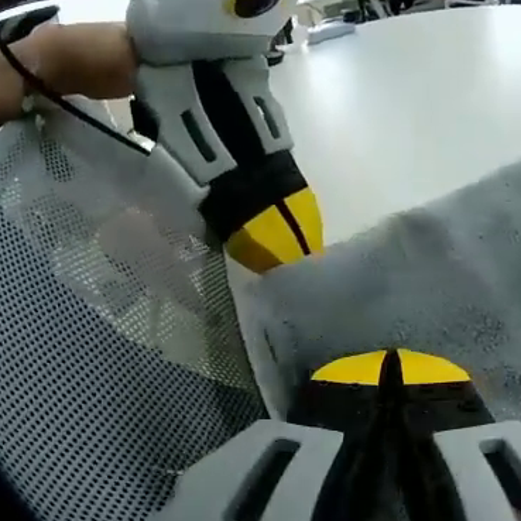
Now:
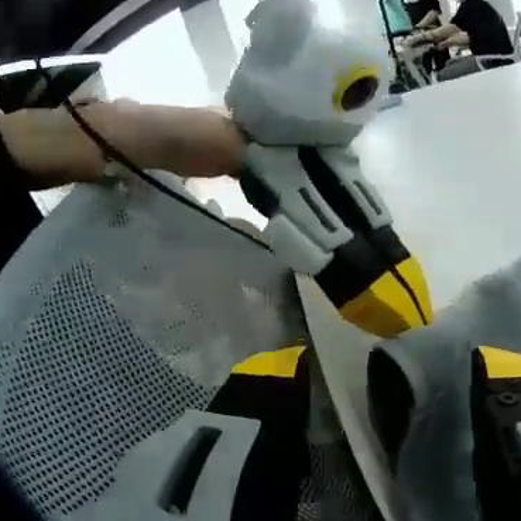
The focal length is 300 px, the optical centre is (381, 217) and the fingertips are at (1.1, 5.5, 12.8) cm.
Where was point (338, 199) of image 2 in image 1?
[229, 122]
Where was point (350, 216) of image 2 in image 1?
[242, 141]
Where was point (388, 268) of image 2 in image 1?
[275, 201]
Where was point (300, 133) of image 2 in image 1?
[189, 47]
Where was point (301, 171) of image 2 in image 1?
[192, 92]
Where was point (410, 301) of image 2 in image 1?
[293, 238]
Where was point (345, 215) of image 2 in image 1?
[233, 140]
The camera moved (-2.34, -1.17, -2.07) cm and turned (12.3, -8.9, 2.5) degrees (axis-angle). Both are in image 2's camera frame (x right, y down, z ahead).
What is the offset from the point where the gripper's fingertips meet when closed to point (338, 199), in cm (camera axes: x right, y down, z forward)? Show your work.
Match in image 1: (229, 122)
Lens distortion: too large to triangulate
Depth by eye ≈ 16.8 cm
Right of the camera = (x − centre x) × depth ÷ focal length = (338 − 381) × 16.8 ÷ 300 = -2.4 cm
Down from the camera = (y − centre y) × depth ÷ focal length = (199 − 217) × 16.8 ÷ 300 = -1.0 cm
From the fingertips = (right, down, depth) − fingertips = (-2.4, -1.0, 16.8) − (1.1, 5.5, 12.8) = (-3.5, -6.5, 4.0) cm
Between the fingers? no
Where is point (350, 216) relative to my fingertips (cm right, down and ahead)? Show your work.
Match in image 1: (242, 141)
Lens distortion: too large to triangulate
Depth by eye ≈ 16.5 cm
Right of the camera = (x − centre x) × depth ÷ focal length = (350 − 381) × 16.5 ÷ 300 = -1.7 cm
Down from the camera = (y − centre y) × depth ÷ focal length = (216 − 217) × 16.5 ÷ 300 = -0.1 cm
From the fingertips = (right, down, depth) − fingertips = (-1.7, -0.1, 16.5) − (1.1, 5.5, 12.8) = (-2.8, -5.6, 3.7) cm
Between the fingers? no
